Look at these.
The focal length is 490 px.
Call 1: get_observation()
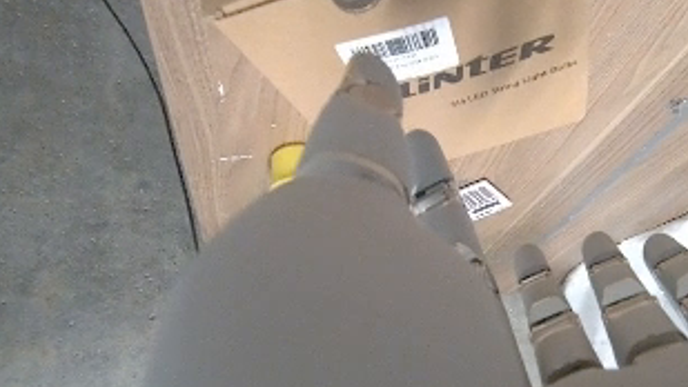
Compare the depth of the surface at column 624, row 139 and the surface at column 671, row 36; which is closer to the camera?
surface at column 671, row 36
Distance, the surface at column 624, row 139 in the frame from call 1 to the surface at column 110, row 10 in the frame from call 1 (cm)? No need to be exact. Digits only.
98
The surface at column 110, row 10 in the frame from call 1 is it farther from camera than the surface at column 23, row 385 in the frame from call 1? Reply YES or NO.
YES
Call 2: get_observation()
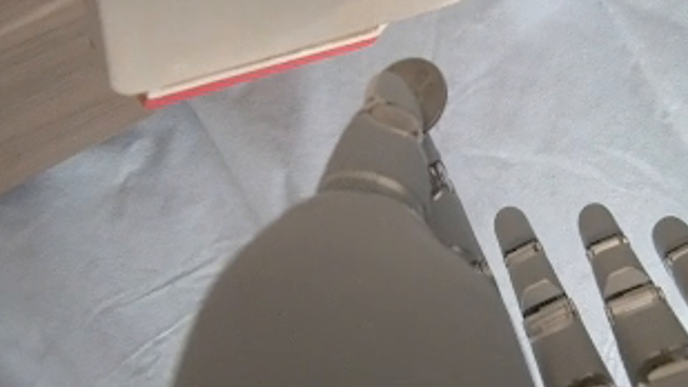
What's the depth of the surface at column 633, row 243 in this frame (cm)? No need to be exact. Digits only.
44
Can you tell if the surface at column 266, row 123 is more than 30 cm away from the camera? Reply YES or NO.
YES
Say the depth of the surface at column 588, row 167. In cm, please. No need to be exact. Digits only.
45
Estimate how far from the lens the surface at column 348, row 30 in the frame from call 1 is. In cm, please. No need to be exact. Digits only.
22
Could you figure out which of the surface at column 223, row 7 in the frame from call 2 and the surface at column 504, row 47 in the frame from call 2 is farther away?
surface at column 504, row 47 in the frame from call 2
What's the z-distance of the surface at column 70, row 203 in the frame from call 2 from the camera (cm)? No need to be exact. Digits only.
52
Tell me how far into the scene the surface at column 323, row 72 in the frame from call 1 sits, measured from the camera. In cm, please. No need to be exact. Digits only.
24
